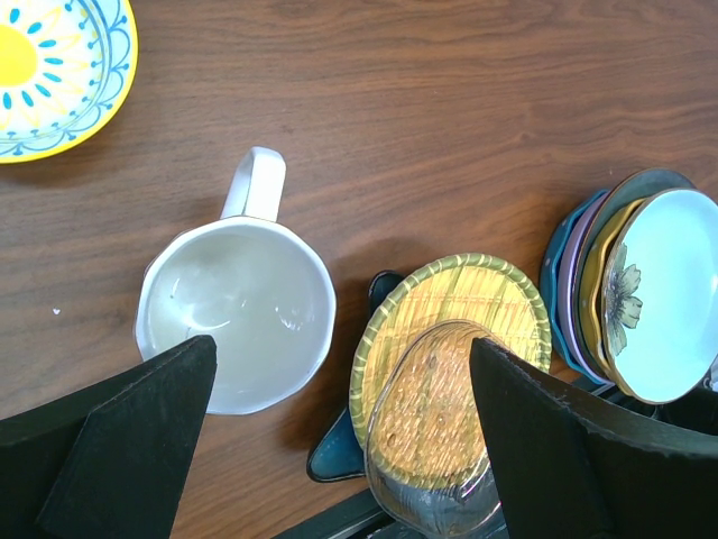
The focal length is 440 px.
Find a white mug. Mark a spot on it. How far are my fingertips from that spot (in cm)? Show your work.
Where the fingertips would meet: at (342, 345), depth ≈ 14.8 cm
White mug: at (238, 280), depth ≈ 26.7 cm
Forward = object depth - fingertip depth = 26.7 - 14.8 = 11.9 cm
Right of the fingertips ≈ -7.0 cm
Down from the fingertips ≈ -2.0 cm
Straight-line distance = sqrt(forward^2 + right^2 + down^2) = sqrt(11.9^2 + (-7.0)^2 + (-2.0)^2) = 14.0 cm
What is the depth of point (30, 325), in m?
0.240
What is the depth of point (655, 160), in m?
0.503
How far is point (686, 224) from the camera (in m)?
0.407
